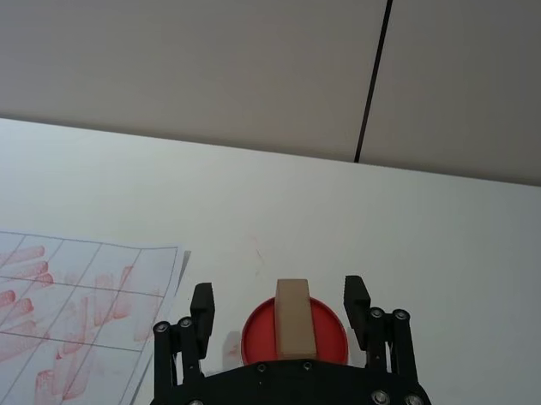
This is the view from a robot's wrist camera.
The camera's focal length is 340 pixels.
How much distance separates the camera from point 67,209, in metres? 0.305
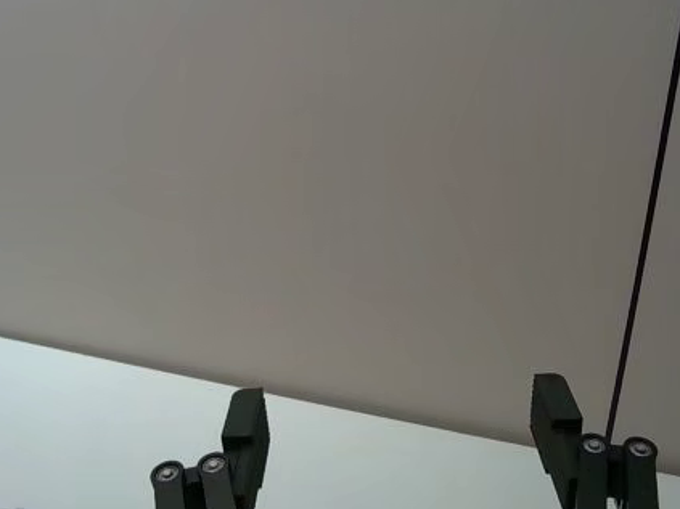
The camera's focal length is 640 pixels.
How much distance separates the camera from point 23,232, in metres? 0.562
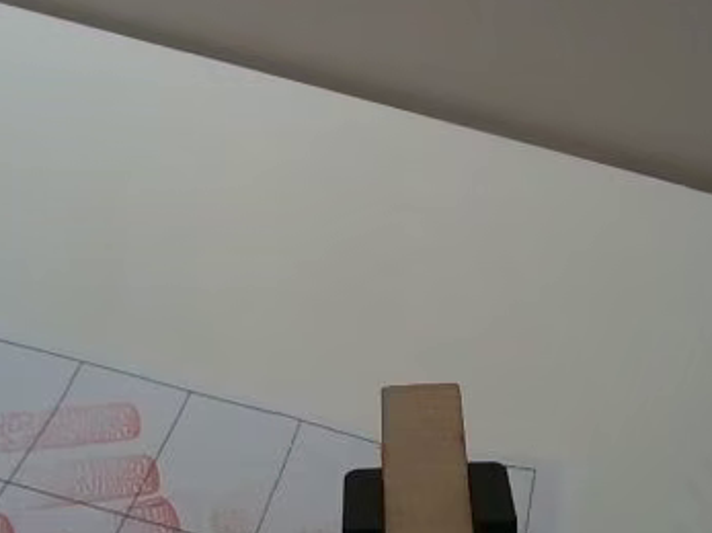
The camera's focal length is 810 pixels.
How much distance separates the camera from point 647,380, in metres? 0.251
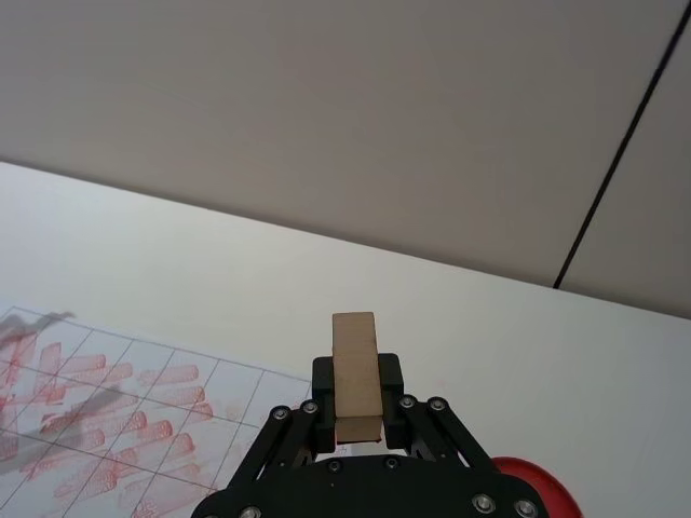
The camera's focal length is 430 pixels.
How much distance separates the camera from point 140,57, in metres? 0.359
